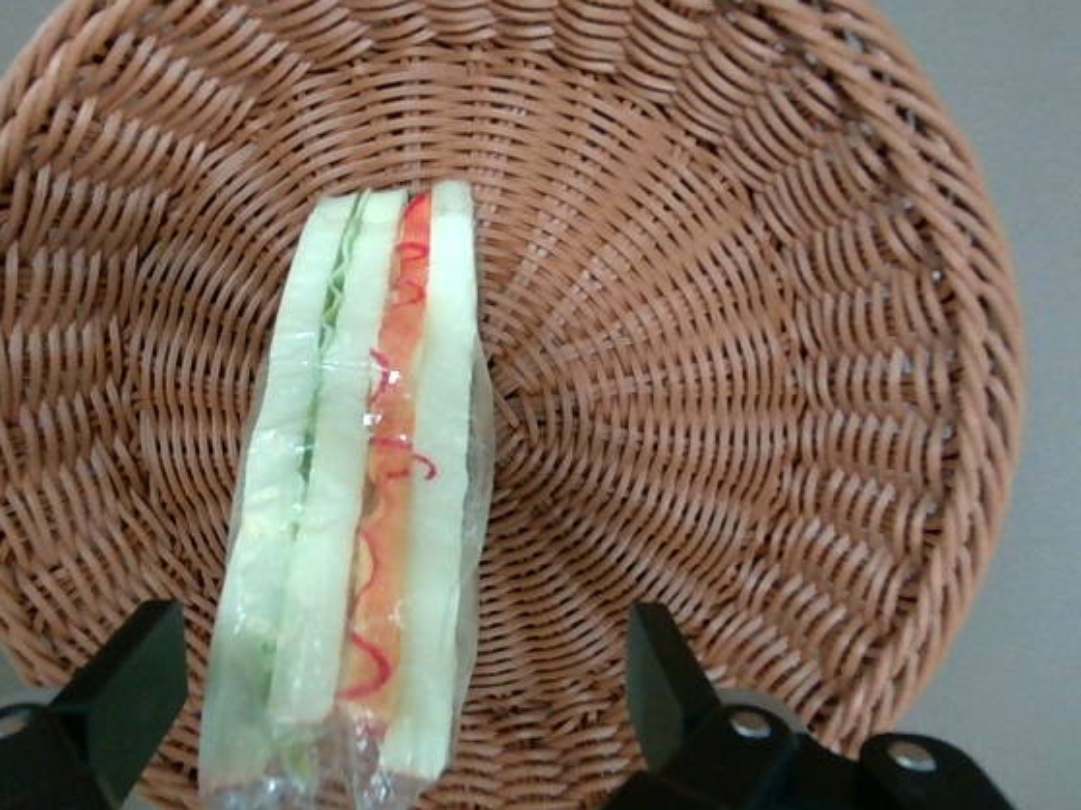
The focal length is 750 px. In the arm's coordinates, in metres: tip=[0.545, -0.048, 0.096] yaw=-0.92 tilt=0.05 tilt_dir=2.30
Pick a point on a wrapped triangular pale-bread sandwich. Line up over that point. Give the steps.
Wrapped triangular pale-bread sandwich: at (364, 519)
Where the gripper would land: (411, 613)
Gap right in the image ~ -0.009 m
Gap up in the image ~ 0.022 m
Image right, in the arm's axes = (cos(yaw), sin(yaw)) = (cos(-0.92), sin(-0.92)) = (0.606, -0.796)
Image up, in the arm's axes = (-sin(yaw), cos(yaw)) = (0.796, 0.606)
Move = gap right * image right + gap up * image up = -0.009 * (0.606, -0.796) + 0.022 * (0.796, 0.606) = (0.012, 0.020) m
Goal = tip + move = (0.545, -0.048) + (0.012, 0.020) = (0.557, -0.028) m
Length of the move = sqrt(0.012**2 + 0.020**2) = 0.023 m
Lined up before the move (within 0.02 m)? 0.023 >= 0.02, so no
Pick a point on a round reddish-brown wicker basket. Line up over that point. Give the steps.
Round reddish-brown wicker basket: at (772, 248)
Where the gripper would land: (411, 613)
Gap right in the image ~ 0.102 m
Gap up in the image ~ 0.078 m
Image right, in the arm's axes = (cos(yaw), sin(yaw)) = (cos(-0.92), sin(-0.92)) = (0.606, -0.796)
Image up, in the arm's axes = (-sin(yaw), cos(yaw)) = (0.796, 0.606)
Move = gap right * image right + gap up * image up = 0.102 * (0.606, -0.796) + 0.078 * (0.796, 0.606) = (0.124, -0.034) m
Goal = tip + move = (0.545, -0.048) + (0.124, -0.034) = (0.669, -0.082) m
Length of the move = sqrt(0.124**2 + (-0.034)**2) = 0.129 m
Lined up before the move (within 0.02 m)? 0.129 >= 0.02, so no
